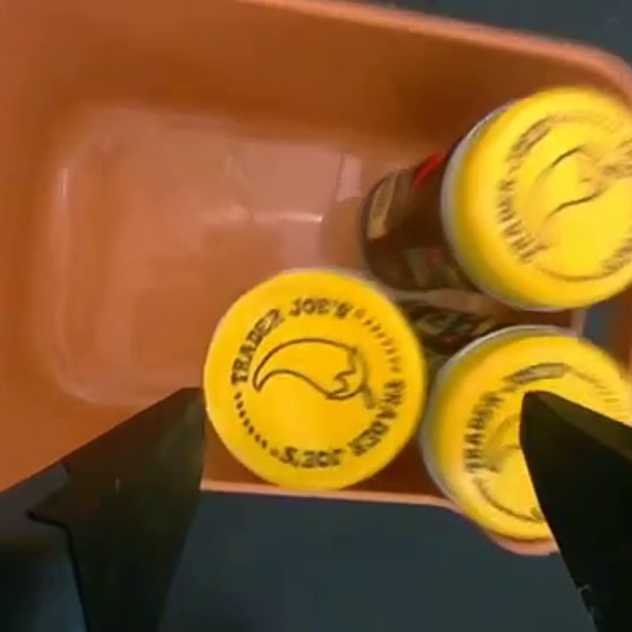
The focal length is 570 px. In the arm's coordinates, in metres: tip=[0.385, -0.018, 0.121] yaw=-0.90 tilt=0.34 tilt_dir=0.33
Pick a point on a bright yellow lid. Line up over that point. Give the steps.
Bright yellow lid: at (316, 378)
Going straight down, the gripper lands at: (353, 399)
Gap right in the picture ≈ -0.008 m
Gap up in the picture ≈ 0.005 m
Picture right, in the arm's axes = (cos(yaw), sin(yaw)) = (cos(-0.90), sin(-0.90)) = (0.622, -0.783)
Picture up, in the arm's axes = (-sin(yaw), cos(yaw)) = (0.783, 0.622)
Move = gap right × picture right + gap up × picture up = -0.008 × (0.622, -0.783) + 0.005 × (0.783, 0.622) = (-0.001, 0.009) m
Goal = tip + move = (0.385, -0.018) + (-0.001, 0.009) = (0.384, -0.009) m
Distance to move = √((-0.001)² + 0.009²) = 0.009 m
Lined up before moving (within 0.02 m)? 0.009 < 0.02, so yes
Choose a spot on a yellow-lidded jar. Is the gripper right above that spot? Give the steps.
Yellow-lidded jar: at (527, 359)
Going straight down, the gripper lands at: (353, 399)
Gap right in the picture ≈ 0.039 m
Gap up in the picture ≈ 0.009 m
Picture right, in the arm's axes = (cos(yaw), sin(yaw)) = (cos(-0.90), sin(-0.90)) = (0.622, -0.783)
Picture up, in the arm's axes = (-sin(yaw), cos(yaw)) = (0.783, 0.622)
Move = gap right × picture right + gap up × picture up = 0.039 × (0.622, -0.783) + 0.009 × (0.783, 0.622) = (0.031, -0.025) m
Goal = tip + move = (0.385, -0.018) + (0.031, -0.025) = (0.416, -0.043) m
Distance to move = √(0.031² + (-0.025)²) = 0.040 m
Lined up (within 0.02 m)? 0.040 ≥ 0.02, so no
